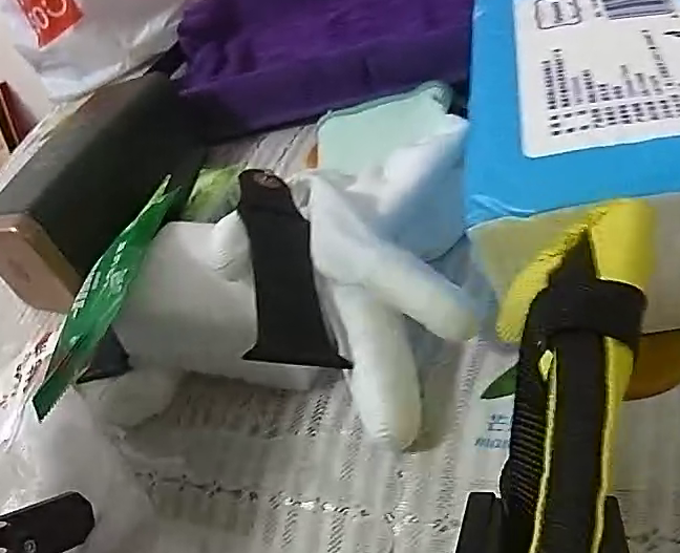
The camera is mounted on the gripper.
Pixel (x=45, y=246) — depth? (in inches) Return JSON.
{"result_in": 11.4}
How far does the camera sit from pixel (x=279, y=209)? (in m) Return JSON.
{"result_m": 0.223}
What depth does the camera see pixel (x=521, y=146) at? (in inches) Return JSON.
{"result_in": 6.6}
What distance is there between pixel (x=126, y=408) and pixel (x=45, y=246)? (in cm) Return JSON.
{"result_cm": 10.5}
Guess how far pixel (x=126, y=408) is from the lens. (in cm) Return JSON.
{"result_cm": 23.4}
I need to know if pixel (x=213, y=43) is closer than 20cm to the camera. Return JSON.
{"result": false}
